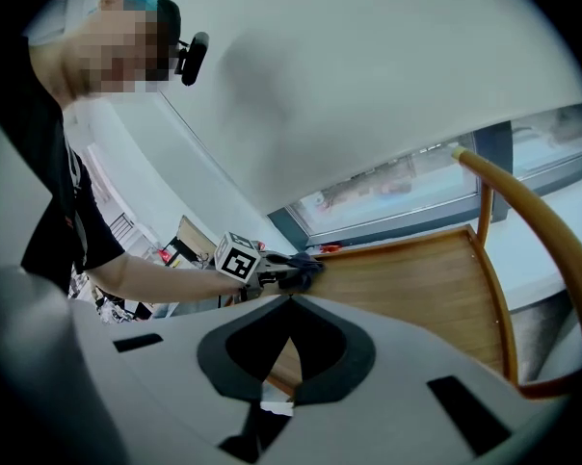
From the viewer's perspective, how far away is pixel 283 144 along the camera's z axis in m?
0.40

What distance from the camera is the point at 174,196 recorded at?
1.564 ft

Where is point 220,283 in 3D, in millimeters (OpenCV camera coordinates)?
(-145, 106, 276)

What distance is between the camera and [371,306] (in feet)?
0.71

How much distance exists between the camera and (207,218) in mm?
536

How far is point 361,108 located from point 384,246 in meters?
0.32

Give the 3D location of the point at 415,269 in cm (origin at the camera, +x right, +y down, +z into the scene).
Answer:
(21.8, 6.7, 20.6)

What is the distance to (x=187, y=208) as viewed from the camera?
493 mm

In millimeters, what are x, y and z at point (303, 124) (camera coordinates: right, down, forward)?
(31, -292, 336)

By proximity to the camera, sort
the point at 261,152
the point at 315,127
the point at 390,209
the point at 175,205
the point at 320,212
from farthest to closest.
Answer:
the point at 320,212, the point at 390,209, the point at 175,205, the point at 261,152, the point at 315,127

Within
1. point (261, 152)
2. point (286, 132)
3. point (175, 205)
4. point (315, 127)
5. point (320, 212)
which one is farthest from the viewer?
point (320, 212)

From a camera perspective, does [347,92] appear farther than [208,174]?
No

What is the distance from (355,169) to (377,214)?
39.8 centimetres

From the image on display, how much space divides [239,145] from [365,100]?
0.42m

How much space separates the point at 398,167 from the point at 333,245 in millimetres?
489

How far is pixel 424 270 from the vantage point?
0.632 feet

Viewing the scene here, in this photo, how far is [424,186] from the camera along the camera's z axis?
0.46 metres

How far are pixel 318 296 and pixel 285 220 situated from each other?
54.1 centimetres

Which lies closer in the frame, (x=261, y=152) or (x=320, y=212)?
(x=261, y=152)

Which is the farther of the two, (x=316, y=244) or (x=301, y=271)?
(x=316, y=244)

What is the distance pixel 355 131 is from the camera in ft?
0.97

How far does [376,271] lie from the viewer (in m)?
0.26

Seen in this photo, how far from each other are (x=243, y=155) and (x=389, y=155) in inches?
18.78
